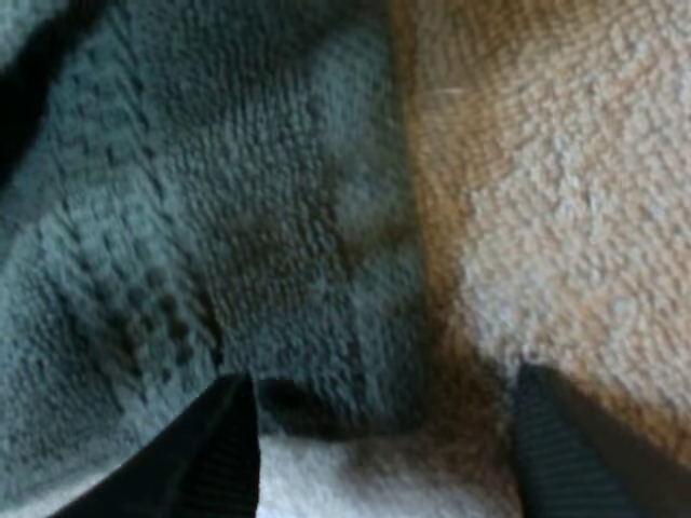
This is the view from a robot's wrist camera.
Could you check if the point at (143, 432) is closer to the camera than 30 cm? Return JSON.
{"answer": true}

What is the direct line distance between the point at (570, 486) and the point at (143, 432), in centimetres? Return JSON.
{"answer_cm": 8.4}

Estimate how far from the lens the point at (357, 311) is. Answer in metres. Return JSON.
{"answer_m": 0.117}

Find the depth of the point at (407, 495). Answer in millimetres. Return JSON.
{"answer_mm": 122}

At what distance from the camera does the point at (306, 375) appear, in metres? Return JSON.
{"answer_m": 0.122}

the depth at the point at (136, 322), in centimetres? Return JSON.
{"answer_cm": 12.8}

